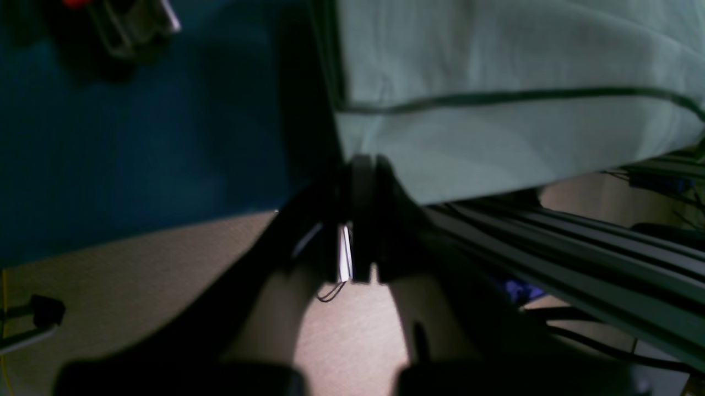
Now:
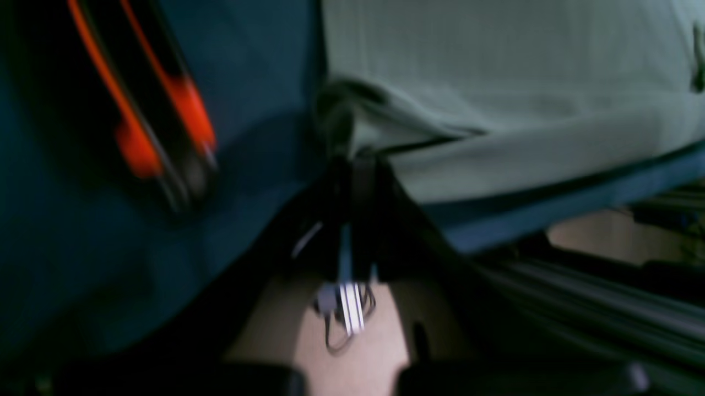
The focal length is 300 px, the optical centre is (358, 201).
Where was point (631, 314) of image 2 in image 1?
[639, 259]
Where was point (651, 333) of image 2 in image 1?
[660, 276]
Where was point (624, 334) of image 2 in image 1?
[630, 278]
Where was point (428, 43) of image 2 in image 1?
out of view
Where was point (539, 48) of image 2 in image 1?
out of view
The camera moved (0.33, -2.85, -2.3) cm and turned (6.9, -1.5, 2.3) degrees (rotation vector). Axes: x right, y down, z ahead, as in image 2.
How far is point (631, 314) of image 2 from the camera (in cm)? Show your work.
Same point in image 1: (639, 259)
Lens distortion: small
With the camera's turn undone = (639, 259) rotated by (-6.9, 1.5, -2.3) degrees = (666, 287)
Shift in x = 666 − 631 = 35 px
Pixels from centre = 666 − 358 = 308 px
Depth = (focal length × move right − pixels from centre × move ahead) / shift = (300 × 0.33 − 308 × (-2.3)) / 35 = (99 − (-708.4)) / 35 = 807.4 / 35 = 23.1 cm
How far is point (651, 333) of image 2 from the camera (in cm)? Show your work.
Same point in image 1: (660, 276)
Lens distortion: small
With the camera's turn undone = (660, 276) rotated by (-6.9, 1.5, -2.3) degrees = (692, 305)
Shift in x = 692 − 651 = 41 px
Pixels from centre = 692 − 358 = 334 px
Depth = (focal length × move right − pixels from centre × move ahead) / shift = (300 × 0.33 − 334 × (-2.3)) / 41 = (99 − (-768.2)) / 41 = 867.2 / 41 = 21.2 cm
